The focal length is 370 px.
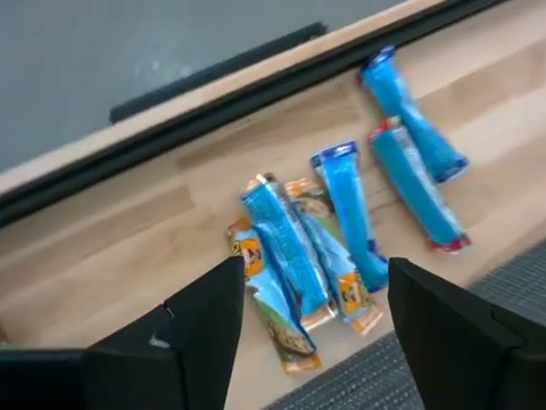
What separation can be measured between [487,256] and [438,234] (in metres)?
0.062

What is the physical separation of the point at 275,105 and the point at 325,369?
0.234 metres

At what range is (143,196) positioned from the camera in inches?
12.38

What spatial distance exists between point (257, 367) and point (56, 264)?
0.603 ft

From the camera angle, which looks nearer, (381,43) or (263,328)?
(263,328)

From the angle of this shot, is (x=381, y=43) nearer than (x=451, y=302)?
No

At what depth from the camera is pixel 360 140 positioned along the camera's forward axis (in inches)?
13.35

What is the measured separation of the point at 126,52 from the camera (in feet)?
3.358

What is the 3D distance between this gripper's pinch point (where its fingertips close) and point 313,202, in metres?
0.200

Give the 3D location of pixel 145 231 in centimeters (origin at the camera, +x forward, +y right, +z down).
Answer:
(31.0, -10.7, 2.2)

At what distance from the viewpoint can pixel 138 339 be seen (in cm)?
6.1

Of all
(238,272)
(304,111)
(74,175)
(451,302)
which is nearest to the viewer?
(451,302)

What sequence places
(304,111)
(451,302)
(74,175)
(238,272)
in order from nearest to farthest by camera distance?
(451,302), (238,272), (74,175), (304,111)

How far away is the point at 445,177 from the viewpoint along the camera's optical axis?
325mm

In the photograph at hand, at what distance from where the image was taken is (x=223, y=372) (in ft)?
0.272

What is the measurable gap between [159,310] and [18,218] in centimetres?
29.4

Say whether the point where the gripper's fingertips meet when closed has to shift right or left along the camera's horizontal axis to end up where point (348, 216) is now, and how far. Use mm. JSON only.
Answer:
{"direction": "right", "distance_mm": 50}

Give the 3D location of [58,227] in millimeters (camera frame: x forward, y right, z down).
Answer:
(305, -176, 18)

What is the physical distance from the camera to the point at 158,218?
12.32 inches

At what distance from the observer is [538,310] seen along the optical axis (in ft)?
1.085

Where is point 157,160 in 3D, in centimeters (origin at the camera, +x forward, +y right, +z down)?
(32.0, -9.9, -3.9)

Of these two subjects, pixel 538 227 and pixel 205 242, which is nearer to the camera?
pixel 205 242

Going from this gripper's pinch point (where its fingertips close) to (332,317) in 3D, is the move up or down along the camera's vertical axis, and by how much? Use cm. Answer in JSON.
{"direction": "down", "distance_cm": 7.0}

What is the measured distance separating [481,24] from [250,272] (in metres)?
0.340

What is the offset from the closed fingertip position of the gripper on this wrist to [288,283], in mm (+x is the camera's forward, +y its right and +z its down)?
(187, -1, 43)

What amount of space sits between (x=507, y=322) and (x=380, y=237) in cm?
26.9

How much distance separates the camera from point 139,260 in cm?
30.7
